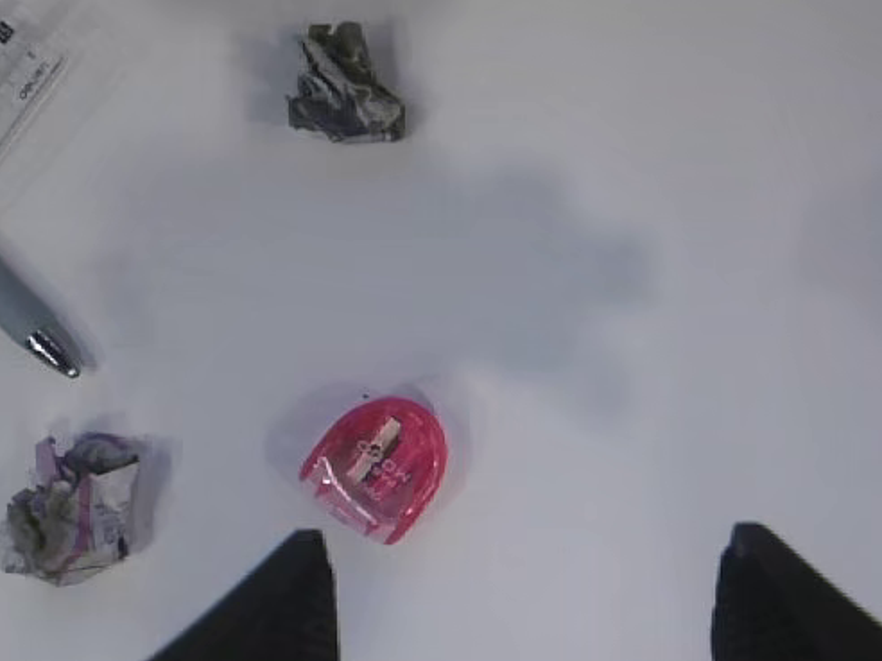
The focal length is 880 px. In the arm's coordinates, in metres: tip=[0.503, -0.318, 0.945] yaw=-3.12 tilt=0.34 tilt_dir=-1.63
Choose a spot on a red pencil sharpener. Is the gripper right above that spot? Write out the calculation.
Red pencil sharpener: pixel (377, 464)
Going straight down, the gripper lands at: (498, 403)
Gap right in the image ≈ -0.035 m
Gap up in the image ≈ -0.015 m
Image right, in the arm's axes = (cos(yaw), sin(yaw)) = (cos(-3.12), sin(-3.12)) = (-1.000, -0.022)
Image up, in the arm's axes = (-sin(yaw), cos(yaw)) = (0.022, -1.000)
Move = gap right * image right + gap up * image up = -0.035 * (-1.000, -0.022) + (-0.015) * (0.022, -1.000) = (0.035, 0.016) m
Target = tip + move = (0.503, -0.318) + (0.035, 0.016) = (0.538, -0.302) m
Distance to move = sqrt(0.035^2 + 0.016^2) = 0.038 m
Lined up (within 0.02 m)? 0.038 >= 0.02, so no
